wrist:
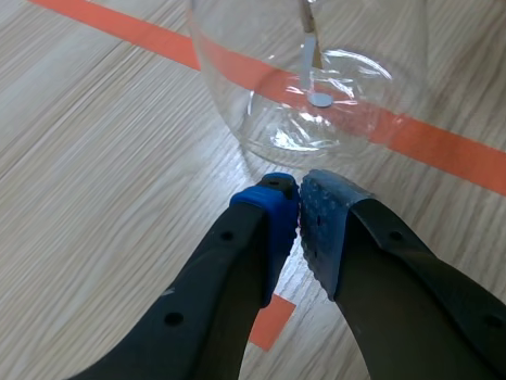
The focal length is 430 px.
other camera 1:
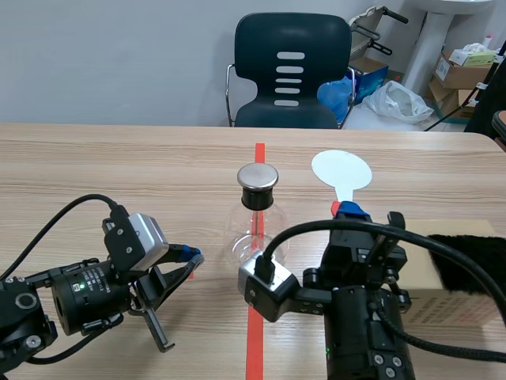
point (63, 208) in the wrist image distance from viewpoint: 217 mm
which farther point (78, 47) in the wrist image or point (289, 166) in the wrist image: point (78, 47) in the wrist image
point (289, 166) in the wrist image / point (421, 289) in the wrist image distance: 124 mm
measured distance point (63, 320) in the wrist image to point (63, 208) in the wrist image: 58 mm
